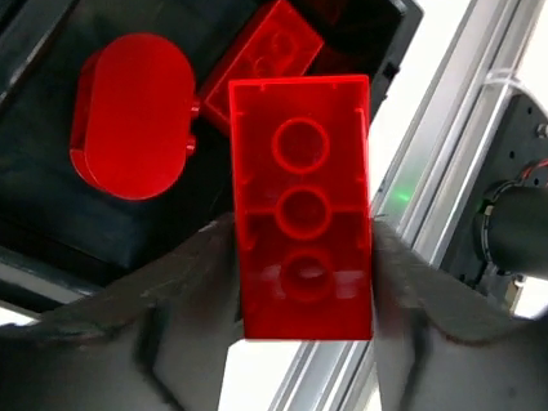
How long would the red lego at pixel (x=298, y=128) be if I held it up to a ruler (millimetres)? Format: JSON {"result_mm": 62}
